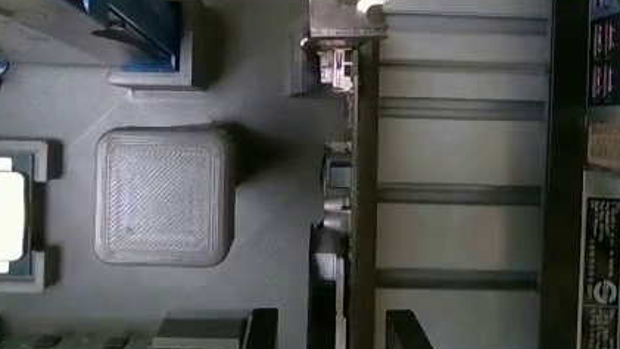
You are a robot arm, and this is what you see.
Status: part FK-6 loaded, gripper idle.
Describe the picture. A square grey piece with rounded corners sits on a grey surface, beside a pale panel crossed by dark bars, with dark gripper fingers at the bottom edge.
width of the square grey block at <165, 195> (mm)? 29 mm
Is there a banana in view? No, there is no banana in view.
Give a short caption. Grey square piece in a robot workspace
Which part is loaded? FK-6
